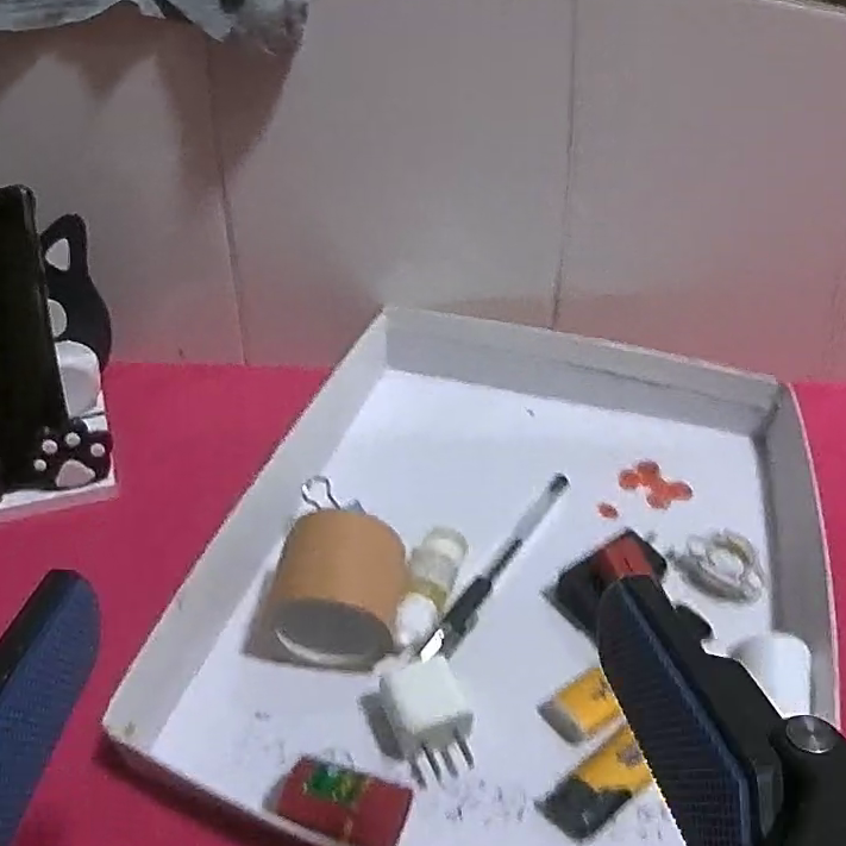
Would making a life-size cutout of the tan roll as large as the cat phone stand near (x=10, y=326) really is require scaling it up?
Yes
If a camera held a short fixed distance away must tile images to capture a whole object, which of the tan roll or the cat phone stand near (x=10, y=326) would need more tiles?
The cat phone stand
